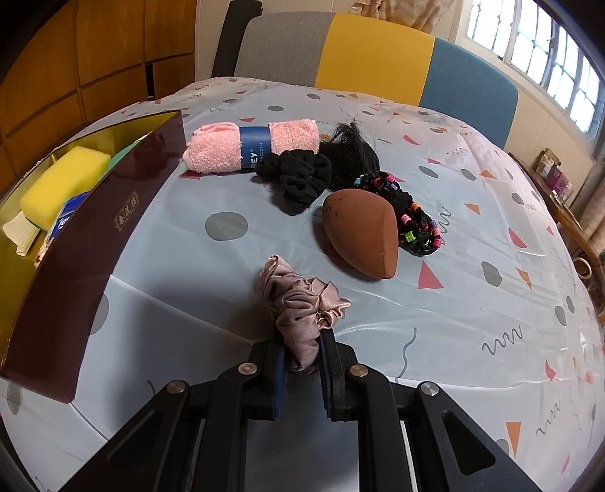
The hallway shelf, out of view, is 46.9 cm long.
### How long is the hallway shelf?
46.9 cm

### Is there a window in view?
Yes, at the upper right

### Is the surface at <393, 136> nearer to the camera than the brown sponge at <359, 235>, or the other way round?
Comparing the brown sponge at <359, 235> with the surface at <393, 136>, the nearer to the camera is the brown sponge at <359, 235>.

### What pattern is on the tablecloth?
Scattered dots, triangles and squiggles

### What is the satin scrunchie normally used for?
Tying up hair

